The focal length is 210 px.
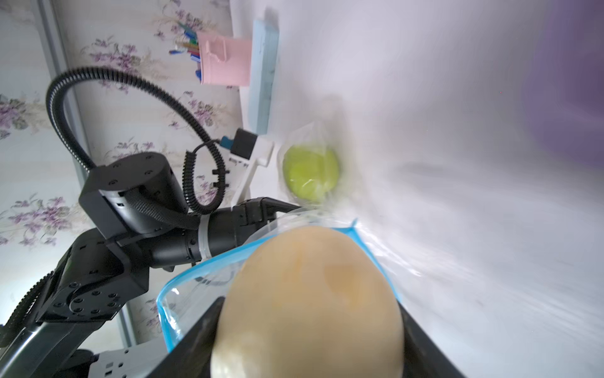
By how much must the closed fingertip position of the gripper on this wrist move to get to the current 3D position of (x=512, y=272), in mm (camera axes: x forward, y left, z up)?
(35, -128, 2)

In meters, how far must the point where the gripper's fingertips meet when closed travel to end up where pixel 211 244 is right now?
0.168

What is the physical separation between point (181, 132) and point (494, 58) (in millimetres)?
692

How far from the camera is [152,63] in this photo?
1.837ft

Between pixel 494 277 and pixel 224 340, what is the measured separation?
16.7 centimetres

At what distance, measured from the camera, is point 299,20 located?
0.972 ft

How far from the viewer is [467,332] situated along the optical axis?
0.158 m

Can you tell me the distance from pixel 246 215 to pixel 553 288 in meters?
0.237

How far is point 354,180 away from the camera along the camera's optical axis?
23.9 cm

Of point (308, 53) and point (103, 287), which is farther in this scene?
point (308, 53)

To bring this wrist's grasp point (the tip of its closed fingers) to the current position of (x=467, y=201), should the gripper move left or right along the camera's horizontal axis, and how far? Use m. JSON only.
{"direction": "right", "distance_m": 0.113}

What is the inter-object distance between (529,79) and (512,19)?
0.107ft

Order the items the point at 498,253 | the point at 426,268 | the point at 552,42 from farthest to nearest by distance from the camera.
the point at 426,268
the point at 498,253
the point at 552,42

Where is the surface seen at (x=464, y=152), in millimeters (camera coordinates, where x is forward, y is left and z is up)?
(143, -109, 22)

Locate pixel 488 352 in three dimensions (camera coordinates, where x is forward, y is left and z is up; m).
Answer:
(0.149, -0.130, -0.108)

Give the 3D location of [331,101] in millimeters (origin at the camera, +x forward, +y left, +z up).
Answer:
(255, -34, 97)

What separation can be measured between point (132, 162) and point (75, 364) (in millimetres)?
321

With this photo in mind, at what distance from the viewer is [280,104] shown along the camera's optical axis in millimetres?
385

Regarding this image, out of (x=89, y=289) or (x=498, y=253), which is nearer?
(x=498, y=253)

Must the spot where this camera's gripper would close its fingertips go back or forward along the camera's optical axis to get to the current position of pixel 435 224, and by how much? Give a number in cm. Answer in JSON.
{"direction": "forward", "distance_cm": 7.2}

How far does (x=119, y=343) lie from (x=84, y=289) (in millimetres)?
622

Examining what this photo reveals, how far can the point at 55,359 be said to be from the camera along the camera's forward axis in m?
0.234

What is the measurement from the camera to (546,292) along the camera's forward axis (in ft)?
0.389

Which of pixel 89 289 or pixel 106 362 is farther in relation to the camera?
pixel 106 362

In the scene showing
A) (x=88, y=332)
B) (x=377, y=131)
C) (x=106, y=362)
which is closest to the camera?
(x=377, y=131)

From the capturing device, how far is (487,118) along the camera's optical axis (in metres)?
0.130

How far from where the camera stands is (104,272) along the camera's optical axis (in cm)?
20.4
